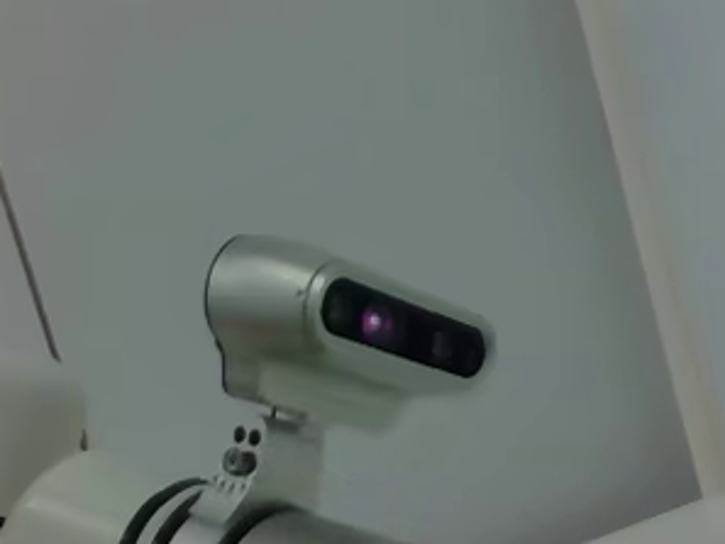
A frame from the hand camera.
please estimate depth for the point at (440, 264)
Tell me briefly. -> The z-distance from the camera to the point at (440, 264) is 88.1 cm.
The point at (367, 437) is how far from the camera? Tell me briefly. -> The distance between the lens and the point at (367, 437) is 87.0 cm.
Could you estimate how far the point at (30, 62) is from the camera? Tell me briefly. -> The camera is separated from the point at (30, 62) by 78.4 cm.
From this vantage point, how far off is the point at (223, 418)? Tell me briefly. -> The depth of the point at (223, 418) is 83.2 cm.
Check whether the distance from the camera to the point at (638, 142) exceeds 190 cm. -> No.
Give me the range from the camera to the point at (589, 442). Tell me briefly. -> The point at (589, 442) is at a depth of 92.5 cm.
